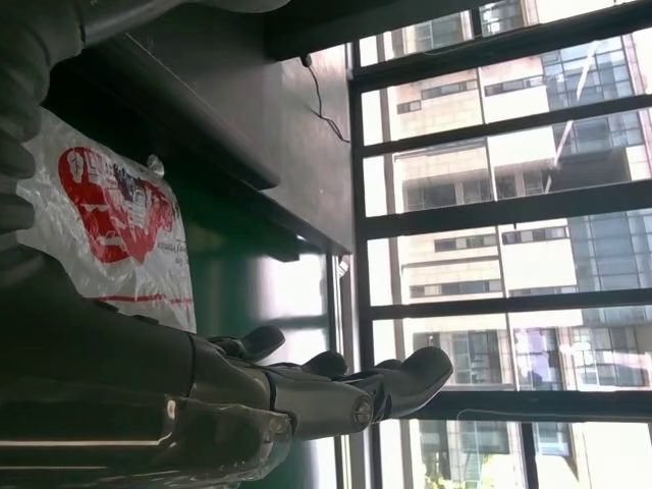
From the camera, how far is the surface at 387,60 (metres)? That's 3.492 metres.
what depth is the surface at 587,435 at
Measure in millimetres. The surface at 587,435 sits about 2299 millimetres away.
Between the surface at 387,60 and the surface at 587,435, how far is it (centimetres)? approx 290.9 centimetres
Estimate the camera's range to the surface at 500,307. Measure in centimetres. It's about 271.2 centimetres away.
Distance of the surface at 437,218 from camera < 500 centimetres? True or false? True.
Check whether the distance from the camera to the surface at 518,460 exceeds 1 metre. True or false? True.
